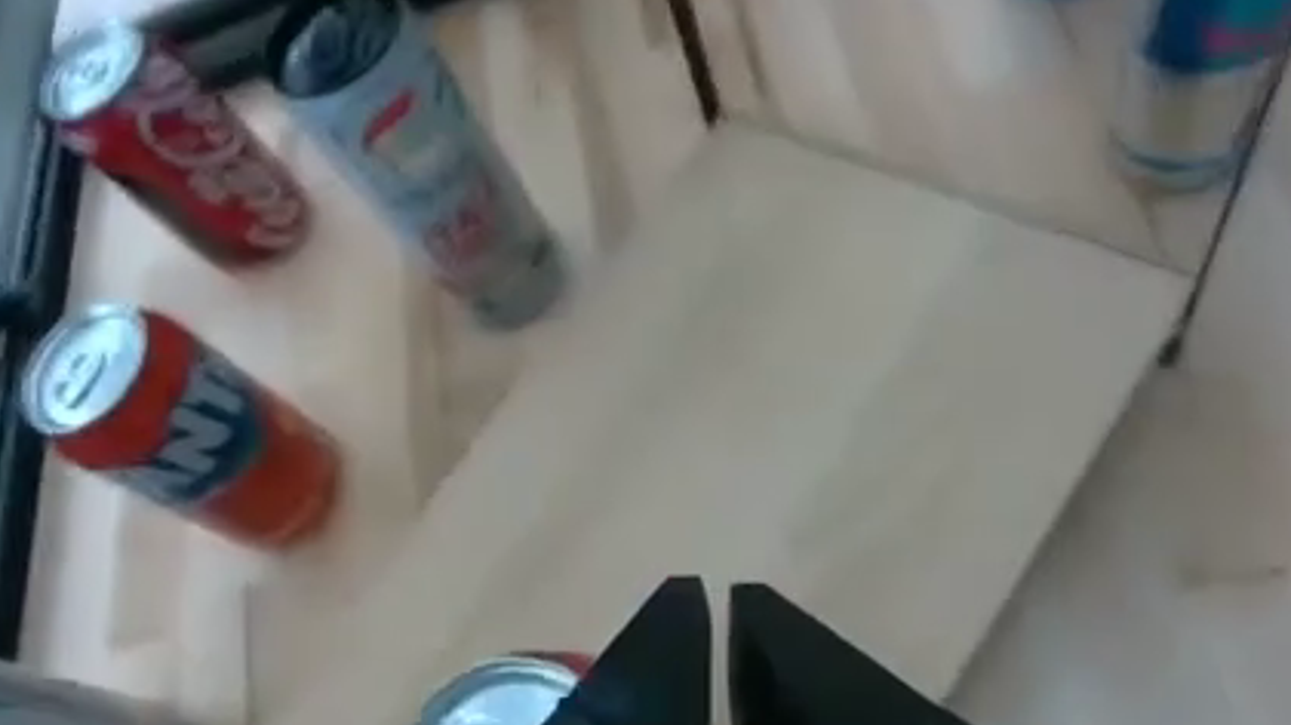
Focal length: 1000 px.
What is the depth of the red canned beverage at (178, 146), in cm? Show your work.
True size ≈ 6.1 cm
Endpoints: (134, 196), (222, 98)
Apparent size = √((222 − 134)² + (196 − 98)²) = 132 px
Distance = focal length × true size / apparent size = 1000 × 6.1 / 132 = 46.2 cm
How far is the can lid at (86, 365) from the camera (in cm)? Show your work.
True size ≈ 5.5 cm
Endpoints: (29, 423), (138, 314)
Apparent size = √((138 − 29)² + (423 − 314)²) = 154 px
Distance = focal length × true size / apparent size = 1000 × 5.5 / 154 = 35.7 cm
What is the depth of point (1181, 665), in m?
0.322
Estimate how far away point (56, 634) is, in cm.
47.0
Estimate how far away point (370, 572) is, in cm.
43.1
